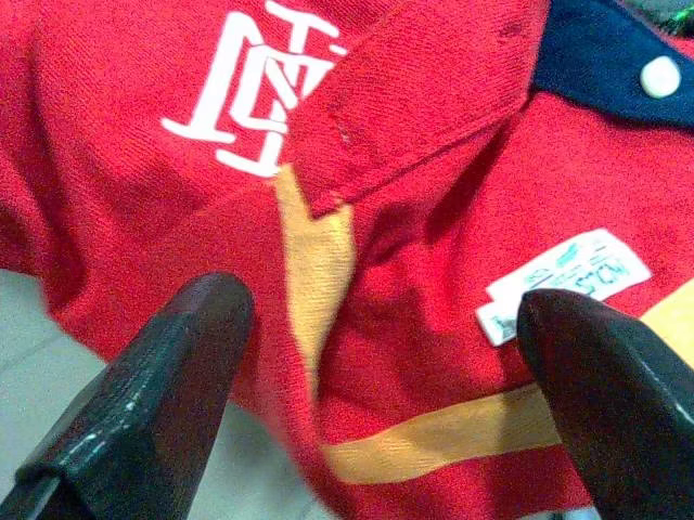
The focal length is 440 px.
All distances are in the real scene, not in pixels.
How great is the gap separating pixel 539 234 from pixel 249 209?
3.15 inches

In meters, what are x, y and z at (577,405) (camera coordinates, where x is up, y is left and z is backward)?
(-0.027, -0.040, -0.079)

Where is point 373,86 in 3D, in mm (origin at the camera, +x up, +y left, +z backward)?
(40, -5, -103)

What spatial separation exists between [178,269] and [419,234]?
6.7cm

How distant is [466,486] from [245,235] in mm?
86

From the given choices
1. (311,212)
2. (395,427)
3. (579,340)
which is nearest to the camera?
(579,340)

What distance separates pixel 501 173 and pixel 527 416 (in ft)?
0.231

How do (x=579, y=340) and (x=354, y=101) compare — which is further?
(x=354, y=101)

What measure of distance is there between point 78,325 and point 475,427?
12.2 cm

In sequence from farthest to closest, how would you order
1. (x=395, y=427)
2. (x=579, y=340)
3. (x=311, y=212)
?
(x=395, y=427) > (x=311, y=212) > (x=579, y=340)

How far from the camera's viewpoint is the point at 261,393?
10.7cm

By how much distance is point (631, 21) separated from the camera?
0.515 feet

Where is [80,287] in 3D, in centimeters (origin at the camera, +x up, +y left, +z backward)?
(-1.0, 8.7, -14.1)

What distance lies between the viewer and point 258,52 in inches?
6.05

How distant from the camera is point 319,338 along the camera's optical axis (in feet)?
0.334

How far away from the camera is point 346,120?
10.3 cm

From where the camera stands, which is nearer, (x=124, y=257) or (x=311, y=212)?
(x=311, y=212)

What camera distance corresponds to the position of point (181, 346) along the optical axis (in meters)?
0.068

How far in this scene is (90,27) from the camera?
0.430 ft

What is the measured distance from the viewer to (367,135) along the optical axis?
0.337 ft

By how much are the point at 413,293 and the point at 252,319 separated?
0.042 meters

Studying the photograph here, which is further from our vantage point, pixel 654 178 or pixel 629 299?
pixel 654 178

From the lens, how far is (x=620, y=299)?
0.114 meters
